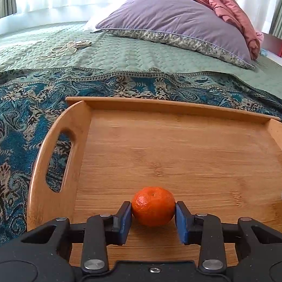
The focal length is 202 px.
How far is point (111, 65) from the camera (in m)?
0.45
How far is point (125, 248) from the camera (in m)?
0.15
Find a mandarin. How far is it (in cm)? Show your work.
Position in the image: (153, 206)
Opposite edges: (153, 186), (153, 227)
Apparent span = 227 - 186 = 41 px
Physical span: about 3.1 cm
Depth = focal length * physical span / apparent span = 202 * 3.1 / 41 = 15.3 cm
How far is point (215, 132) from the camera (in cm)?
28.2
